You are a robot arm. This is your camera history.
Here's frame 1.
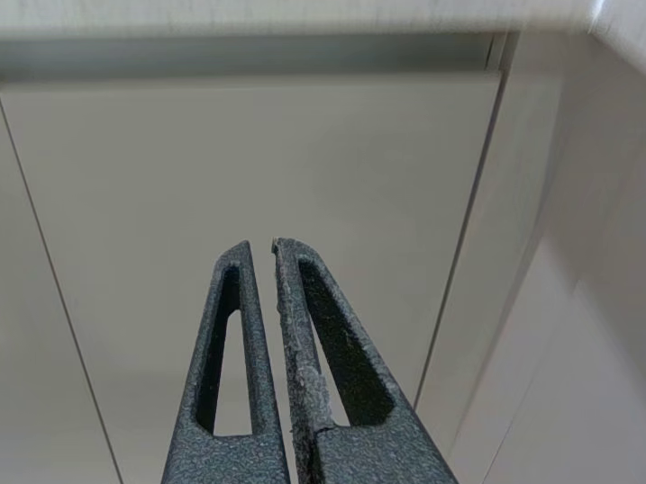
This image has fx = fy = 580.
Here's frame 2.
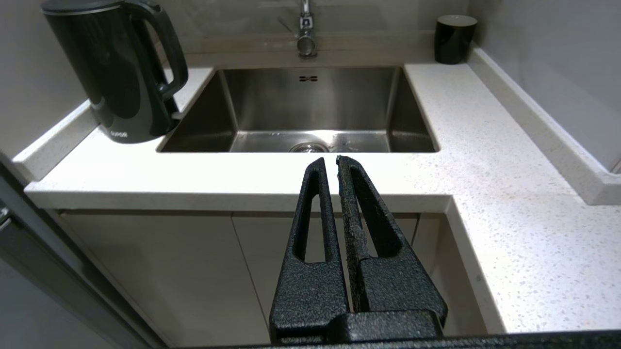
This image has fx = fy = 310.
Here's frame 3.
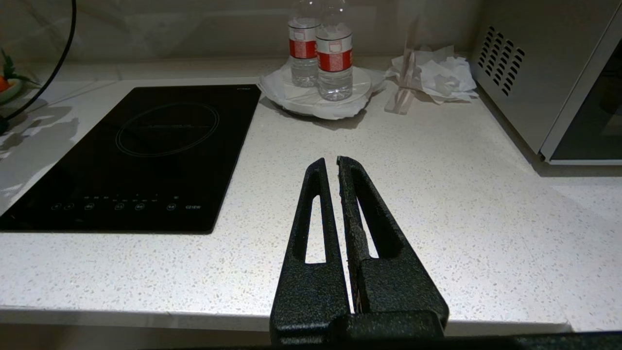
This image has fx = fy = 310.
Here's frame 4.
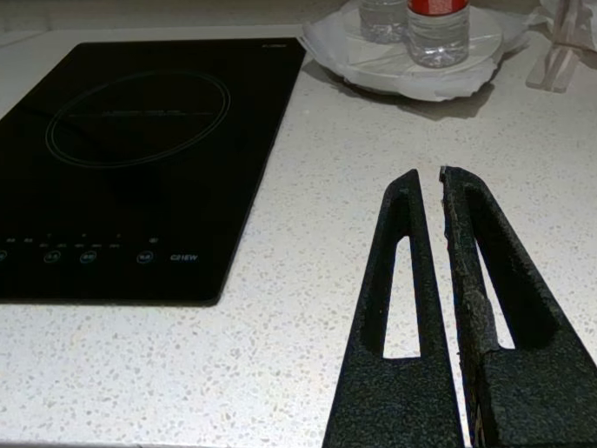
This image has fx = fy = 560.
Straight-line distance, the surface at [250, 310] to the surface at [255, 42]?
42 cm
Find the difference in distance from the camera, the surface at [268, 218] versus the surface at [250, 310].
7 cm
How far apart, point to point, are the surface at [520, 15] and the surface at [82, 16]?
59 cm
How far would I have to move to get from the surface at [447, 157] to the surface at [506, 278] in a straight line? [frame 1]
13 cm
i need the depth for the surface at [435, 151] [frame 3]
51 cm
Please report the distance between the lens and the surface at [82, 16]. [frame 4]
81 cm
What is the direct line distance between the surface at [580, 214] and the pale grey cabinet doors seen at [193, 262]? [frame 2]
62 cm
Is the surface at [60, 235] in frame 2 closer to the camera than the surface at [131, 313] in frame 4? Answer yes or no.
no
